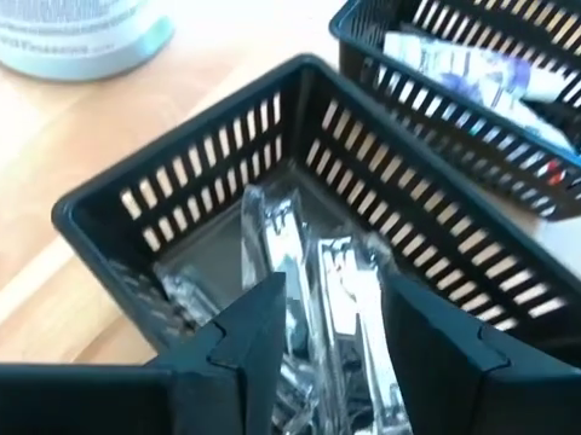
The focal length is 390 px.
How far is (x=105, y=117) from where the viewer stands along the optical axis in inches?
7.70

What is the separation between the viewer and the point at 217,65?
22.0 centimetres

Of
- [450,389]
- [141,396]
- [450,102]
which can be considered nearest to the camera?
[141,396]

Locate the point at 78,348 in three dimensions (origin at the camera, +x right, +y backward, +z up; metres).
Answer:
(-0.081, -0.149, -0.050)

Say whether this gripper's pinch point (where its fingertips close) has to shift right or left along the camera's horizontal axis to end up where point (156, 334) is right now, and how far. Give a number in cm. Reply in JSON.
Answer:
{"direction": "left", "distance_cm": 4.8}

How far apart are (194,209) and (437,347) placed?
0.12 metres

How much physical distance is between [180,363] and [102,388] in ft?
0.08

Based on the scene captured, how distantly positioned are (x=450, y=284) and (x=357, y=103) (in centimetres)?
8.6

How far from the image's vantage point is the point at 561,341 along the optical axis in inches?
5.38

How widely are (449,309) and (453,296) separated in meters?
0.10

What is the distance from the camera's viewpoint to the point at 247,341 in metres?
0.07

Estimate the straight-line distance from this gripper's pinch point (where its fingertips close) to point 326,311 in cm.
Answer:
4.2

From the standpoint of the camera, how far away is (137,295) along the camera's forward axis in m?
0.11

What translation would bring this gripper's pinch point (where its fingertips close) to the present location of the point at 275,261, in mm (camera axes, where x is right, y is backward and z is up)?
(-18, -50, 2)

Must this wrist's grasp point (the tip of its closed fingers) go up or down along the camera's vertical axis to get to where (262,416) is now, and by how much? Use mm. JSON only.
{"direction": "down", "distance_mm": 19}

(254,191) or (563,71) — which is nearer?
(254,191)

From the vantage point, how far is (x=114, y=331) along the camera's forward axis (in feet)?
0.50

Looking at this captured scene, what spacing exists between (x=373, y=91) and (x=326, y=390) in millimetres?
135

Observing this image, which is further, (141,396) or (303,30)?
(303,30)

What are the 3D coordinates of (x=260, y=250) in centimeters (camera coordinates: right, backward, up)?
(-1.2, -16.4, -1.4)

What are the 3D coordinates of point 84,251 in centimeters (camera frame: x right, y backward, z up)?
(-5.8, -11.1, -1.0)

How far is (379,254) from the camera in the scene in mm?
168

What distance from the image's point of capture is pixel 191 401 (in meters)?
0.04

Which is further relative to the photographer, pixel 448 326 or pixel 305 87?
pixel 305 87

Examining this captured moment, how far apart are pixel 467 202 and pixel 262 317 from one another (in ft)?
0.33

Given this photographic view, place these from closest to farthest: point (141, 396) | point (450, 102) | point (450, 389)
point (141, 396)
point (450, 389)
point (450, 102)

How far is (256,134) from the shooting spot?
16.2 centimetres
